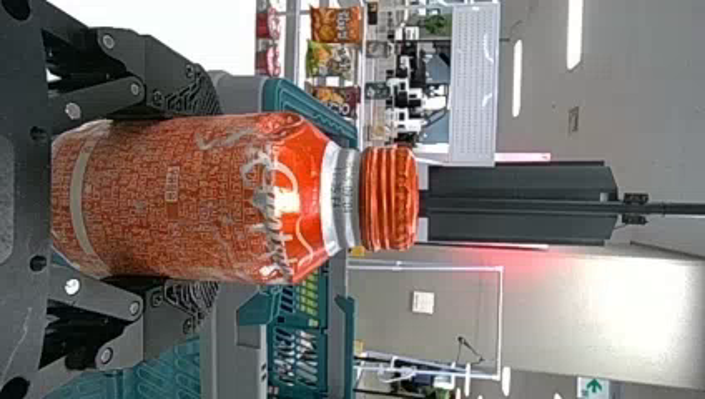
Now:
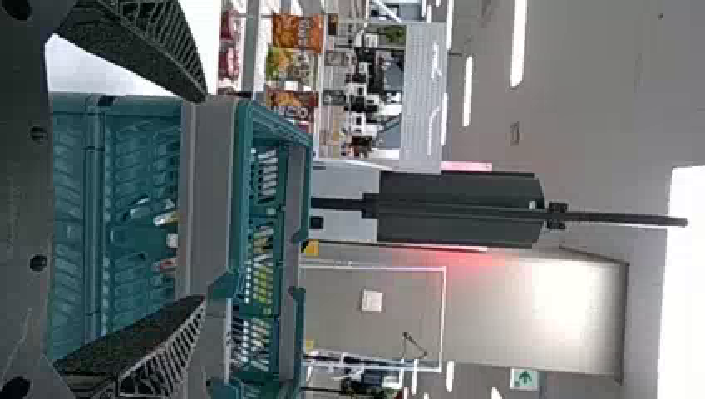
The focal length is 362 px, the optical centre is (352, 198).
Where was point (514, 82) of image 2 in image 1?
[571, 63]
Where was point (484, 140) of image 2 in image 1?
[539, 129]
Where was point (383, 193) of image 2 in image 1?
[433, 189]
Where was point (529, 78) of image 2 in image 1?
[588, 58]
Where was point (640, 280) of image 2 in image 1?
out of view
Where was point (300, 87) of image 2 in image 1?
[341, 82]
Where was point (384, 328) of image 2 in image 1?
[437, 331]
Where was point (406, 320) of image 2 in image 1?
[460, 323]
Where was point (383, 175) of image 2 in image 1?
[431, 170]
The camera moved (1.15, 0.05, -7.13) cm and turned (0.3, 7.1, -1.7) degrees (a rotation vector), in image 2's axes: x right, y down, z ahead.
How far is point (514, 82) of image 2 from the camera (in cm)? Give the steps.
Match in image 1: (571, 63)
Lens distortion: small
Without the rotation = (571, 63) rotated by (-0.3, -7.1, 1.7) degrees = (517, 79)
Shift in x = 517 - 514 = 3 px, too small to triangulate
Depth ≈ 409.1 cm
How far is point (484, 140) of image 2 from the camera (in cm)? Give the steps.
Match in image 1: (539, 129)
Lens distortion: small
Without the rotation = (539, 129) rotated by (-0.3, -7.1, 1.7) degrees = (487, 139)
Shift in x = 487 - 484 = 3 px, too small to triangulate
Depth ≈ 476.2 cm
